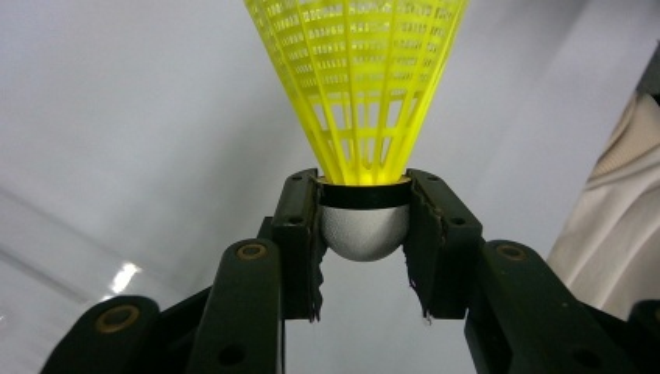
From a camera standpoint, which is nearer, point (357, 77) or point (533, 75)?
point (357, 77)

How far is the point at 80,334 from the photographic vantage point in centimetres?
5.3

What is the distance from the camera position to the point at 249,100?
0.245 metres

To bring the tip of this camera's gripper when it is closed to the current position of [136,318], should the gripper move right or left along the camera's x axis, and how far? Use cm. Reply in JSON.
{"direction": "left", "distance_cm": 4.2}

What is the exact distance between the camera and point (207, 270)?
23.3 cm

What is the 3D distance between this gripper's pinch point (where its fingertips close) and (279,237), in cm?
4.5

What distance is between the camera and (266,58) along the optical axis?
24.9 centimetres

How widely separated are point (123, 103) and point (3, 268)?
137mm

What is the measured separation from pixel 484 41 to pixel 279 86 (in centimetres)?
16.0

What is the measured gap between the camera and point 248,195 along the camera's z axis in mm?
239

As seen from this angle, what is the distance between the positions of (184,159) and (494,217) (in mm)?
226

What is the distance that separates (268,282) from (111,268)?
22.2 cm

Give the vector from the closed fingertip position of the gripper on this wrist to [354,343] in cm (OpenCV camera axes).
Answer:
(0.7, 10.0, 11.9)

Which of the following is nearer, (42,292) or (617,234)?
(42,292)

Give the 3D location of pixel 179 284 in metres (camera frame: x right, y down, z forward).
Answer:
(-0.104, 0.067, 0.232)

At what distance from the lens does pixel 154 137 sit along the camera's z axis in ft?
0.787

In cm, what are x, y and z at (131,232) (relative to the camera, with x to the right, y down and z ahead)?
(-13.8, 3.2, 23.3)

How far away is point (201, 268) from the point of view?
23.3 cm

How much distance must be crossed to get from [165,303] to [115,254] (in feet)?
0.158

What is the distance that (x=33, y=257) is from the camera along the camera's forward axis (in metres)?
0.229

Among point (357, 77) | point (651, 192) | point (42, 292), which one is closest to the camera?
point (357, 77)

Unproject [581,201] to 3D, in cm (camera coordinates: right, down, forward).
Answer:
(20.8, 1.2, 27.8)

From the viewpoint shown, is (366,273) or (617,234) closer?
(366,273)

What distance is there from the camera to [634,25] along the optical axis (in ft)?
0.859

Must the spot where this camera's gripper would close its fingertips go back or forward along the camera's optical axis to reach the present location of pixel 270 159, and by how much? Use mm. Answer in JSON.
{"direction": "forward", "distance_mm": 128}

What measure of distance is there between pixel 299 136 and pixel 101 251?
0.520 feet

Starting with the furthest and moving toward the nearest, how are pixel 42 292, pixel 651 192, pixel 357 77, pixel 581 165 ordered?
1. pixel 651 192
2. pixel 581 165
3. pixel 42 292
4. pixel 357 77
